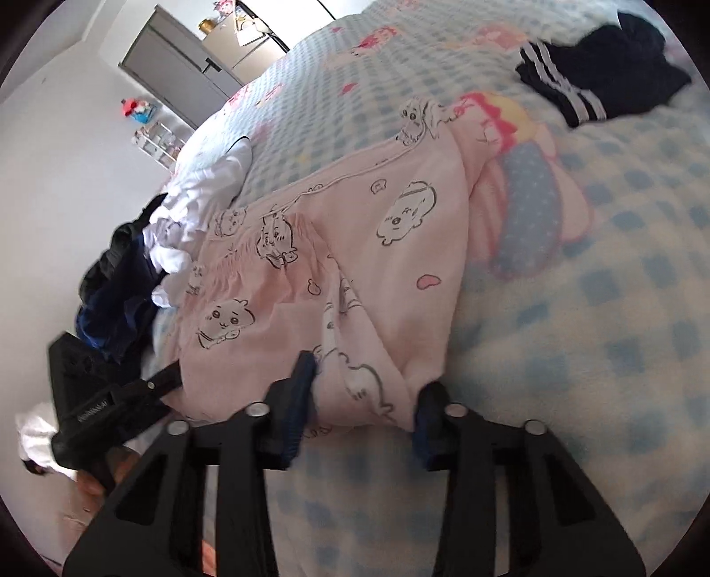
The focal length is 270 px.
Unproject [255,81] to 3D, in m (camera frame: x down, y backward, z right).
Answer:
(-0.827, -0.801, -0.388)

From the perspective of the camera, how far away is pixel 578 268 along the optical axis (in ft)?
0.25

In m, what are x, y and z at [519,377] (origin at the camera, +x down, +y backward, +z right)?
(0.030, -0.078, 0.057)

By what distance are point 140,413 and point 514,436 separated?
0.926 ft

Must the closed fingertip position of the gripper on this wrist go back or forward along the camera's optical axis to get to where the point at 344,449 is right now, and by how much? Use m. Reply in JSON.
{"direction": "back", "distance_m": 0.028}

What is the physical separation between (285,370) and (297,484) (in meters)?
0.06

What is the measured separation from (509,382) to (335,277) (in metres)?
0.09

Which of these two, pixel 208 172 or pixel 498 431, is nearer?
pixel 498 431

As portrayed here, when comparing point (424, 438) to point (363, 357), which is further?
point (363, 357)

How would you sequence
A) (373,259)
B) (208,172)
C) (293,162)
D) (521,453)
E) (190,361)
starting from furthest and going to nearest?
(208,172) > (293,162) > (190,361) > (373,259) > (521,453)

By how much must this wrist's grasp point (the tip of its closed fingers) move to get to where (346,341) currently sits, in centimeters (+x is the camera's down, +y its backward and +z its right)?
(-1.6, 2.3, -0.4)

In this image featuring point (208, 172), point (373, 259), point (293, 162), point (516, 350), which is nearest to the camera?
point (516, 350)

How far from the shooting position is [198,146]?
37.01 inches

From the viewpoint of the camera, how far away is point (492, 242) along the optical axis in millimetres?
112

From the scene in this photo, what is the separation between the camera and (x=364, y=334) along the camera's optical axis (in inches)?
4.08

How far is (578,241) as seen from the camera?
8.3cm

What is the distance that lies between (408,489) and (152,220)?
0.52 meters

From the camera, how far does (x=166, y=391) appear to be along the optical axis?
16.7 cm

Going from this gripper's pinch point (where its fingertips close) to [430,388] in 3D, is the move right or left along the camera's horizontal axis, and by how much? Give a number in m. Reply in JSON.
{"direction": "right", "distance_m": 0.025}

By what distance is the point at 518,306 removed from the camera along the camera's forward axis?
9.1 centimetres

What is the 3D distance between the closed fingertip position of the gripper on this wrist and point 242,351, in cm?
6.4

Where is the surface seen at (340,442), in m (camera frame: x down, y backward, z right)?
(0.066, -0.104, -0.006)

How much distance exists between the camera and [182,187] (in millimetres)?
410

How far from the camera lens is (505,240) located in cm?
10.8

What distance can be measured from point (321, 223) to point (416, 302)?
0.08 m

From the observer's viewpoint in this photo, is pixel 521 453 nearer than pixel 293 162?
Yes

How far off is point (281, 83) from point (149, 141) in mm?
2221
